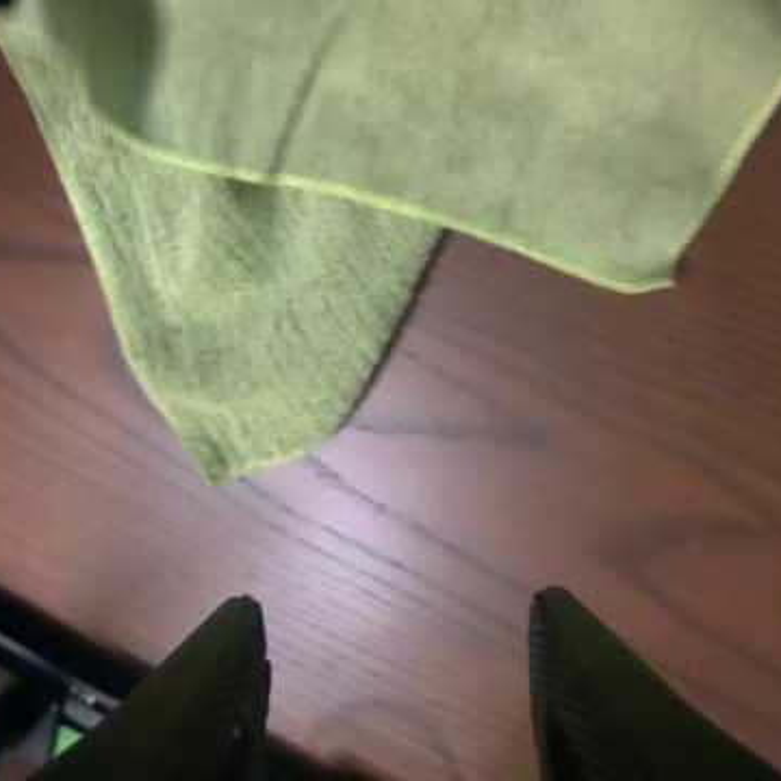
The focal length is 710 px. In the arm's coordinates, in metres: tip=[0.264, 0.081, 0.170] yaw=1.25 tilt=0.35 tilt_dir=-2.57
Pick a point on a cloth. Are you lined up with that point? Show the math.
Cloth: pixel (283, 133)
Going straight down, the gripper lands at: (519, 381)
Offset right in the image ≈ -0.083 m
Offset up in the image ≈ 0.089 m
Image right, in the arm's axes = (cos(yaw), sin(yaw)) = (cos(1.25), sin(1.25)) = (0.315, 0.949)
Image up, in the arm's axes = (-sin(yaw), cos(yaw)) = (-0.949, 0.315)
Move = offset right × image right + offset up × image up = -0.083 × (0.315, 0.949) + 0.089 × (-0.949, 0.315) = (-0.111, -0.051) m
New position = tip + move = (0.264, 0.081) + (-0.111, -0.051) = (0.153, 0.030) m
Distance to move = √((-0.111)² + (-0.051)²) = 0.122 m
Lined up (within 0.02 m)? 0.122 ≥ 0.02, so no
